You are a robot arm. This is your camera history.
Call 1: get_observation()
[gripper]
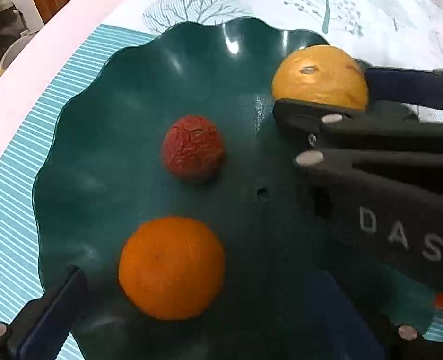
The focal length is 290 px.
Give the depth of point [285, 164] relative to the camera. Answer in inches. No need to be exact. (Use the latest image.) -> It's roughly 6 in from the lens.
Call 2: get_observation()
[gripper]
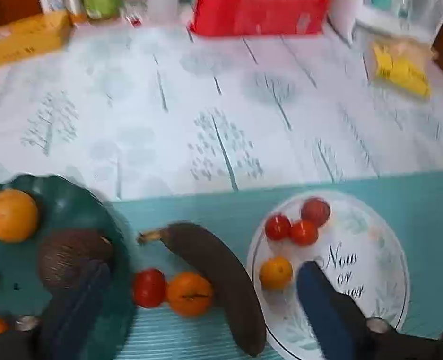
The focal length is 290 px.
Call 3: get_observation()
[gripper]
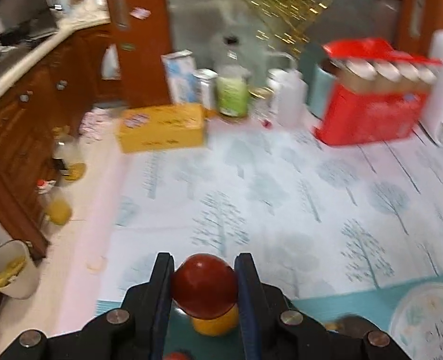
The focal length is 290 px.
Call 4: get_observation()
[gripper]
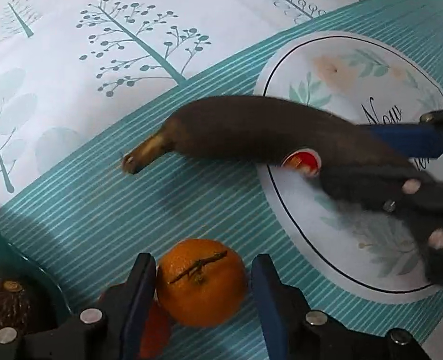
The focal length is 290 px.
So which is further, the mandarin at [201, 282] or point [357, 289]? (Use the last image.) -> Farther: point [357, 289]
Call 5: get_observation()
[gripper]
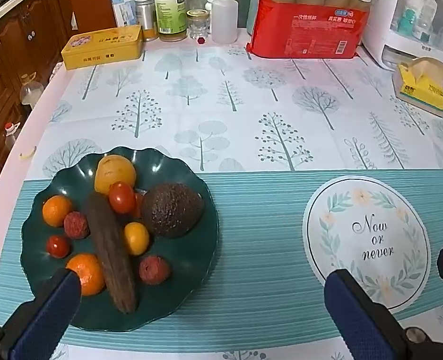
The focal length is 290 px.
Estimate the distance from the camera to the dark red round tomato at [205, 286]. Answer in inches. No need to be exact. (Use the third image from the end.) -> Roughly 4 in from the viewpoint.
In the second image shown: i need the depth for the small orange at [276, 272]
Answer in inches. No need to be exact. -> The small orange at [276, 272] sits about 9 in away.
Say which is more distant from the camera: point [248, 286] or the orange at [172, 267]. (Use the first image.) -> That would be point [248, 286].
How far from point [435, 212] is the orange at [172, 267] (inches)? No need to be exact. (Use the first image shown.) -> Approximately 3 in.
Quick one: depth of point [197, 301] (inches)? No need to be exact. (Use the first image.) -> 4 in, roughly.
